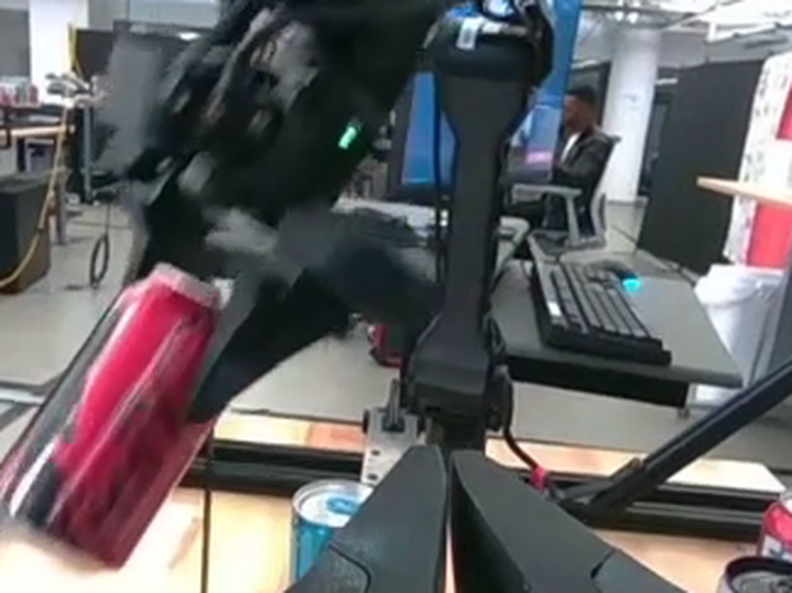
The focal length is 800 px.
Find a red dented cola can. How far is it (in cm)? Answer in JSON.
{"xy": [91, 471], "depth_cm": 31.1}
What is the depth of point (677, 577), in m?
0.65
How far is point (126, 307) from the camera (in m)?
0.34
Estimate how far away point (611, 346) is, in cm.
99.7
